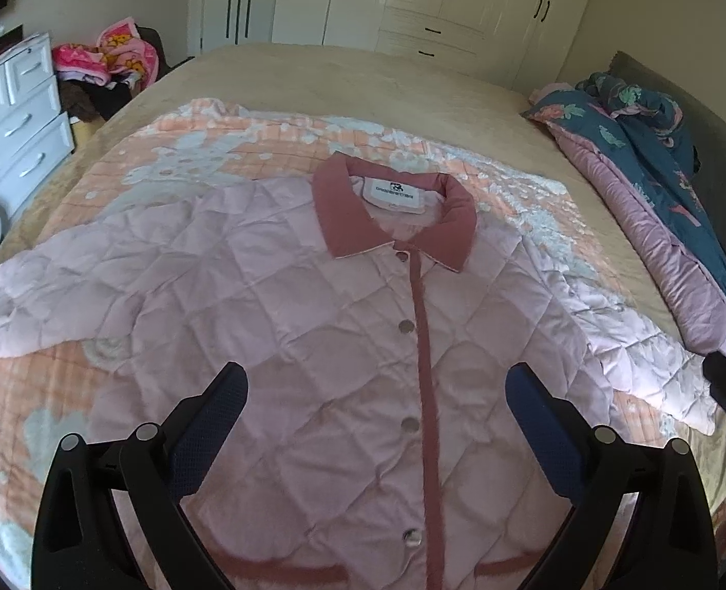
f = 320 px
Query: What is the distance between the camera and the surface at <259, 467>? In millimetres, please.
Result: The depth is 202 mm.
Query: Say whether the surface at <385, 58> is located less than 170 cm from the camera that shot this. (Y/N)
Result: Y
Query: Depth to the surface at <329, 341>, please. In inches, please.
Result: Approximately 11.3 in.
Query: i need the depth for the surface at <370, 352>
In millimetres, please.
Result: Looks like 289 mm.
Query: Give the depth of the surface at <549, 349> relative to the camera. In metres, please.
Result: I'd say 0.312 m.
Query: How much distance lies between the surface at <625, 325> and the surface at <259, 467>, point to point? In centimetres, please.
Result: It comes to 48.2 cm.
